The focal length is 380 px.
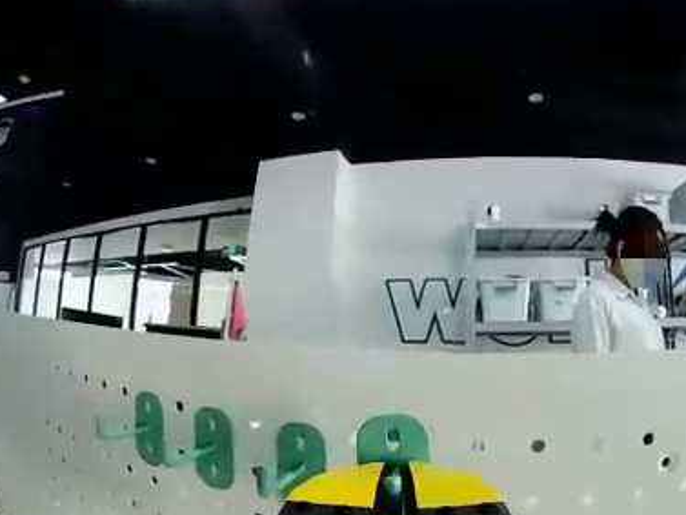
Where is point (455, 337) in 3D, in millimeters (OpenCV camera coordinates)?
(764, 544, 2503)

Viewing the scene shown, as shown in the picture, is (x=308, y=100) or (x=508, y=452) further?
(x=308, y=100)

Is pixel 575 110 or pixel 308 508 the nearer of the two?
pixel 308 508

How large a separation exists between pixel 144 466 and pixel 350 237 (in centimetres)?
275.1

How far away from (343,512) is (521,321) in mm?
2075

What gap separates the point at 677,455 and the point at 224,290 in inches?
157.33

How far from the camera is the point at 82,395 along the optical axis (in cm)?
22.1

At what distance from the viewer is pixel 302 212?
9.461 ft

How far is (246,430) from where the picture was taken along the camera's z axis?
17.2 cm

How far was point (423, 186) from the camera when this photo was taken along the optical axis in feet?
9.381

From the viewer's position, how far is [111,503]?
7.71 inches

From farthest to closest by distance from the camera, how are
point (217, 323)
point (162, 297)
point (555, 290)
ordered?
point (162, 297)
point (217, 323)
point (555, 290)

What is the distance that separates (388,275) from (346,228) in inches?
18.90

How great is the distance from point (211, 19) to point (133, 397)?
238.9 cm

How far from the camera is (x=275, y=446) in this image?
16.5 cm

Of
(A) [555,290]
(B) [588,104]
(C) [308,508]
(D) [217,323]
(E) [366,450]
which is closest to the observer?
(C) [308,508]

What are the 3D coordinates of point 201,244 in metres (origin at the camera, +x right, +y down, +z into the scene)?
(-1.554, -0.153, 4.017)

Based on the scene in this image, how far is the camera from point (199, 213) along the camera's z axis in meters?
3.998

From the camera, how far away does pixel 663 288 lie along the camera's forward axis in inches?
79.17

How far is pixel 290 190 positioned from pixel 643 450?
117.48 inches

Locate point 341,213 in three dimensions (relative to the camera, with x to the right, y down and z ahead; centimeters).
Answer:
(-1.5, -32.5, 286.3)

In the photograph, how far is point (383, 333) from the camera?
268.6cm

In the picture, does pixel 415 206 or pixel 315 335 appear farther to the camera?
pixel 415 206
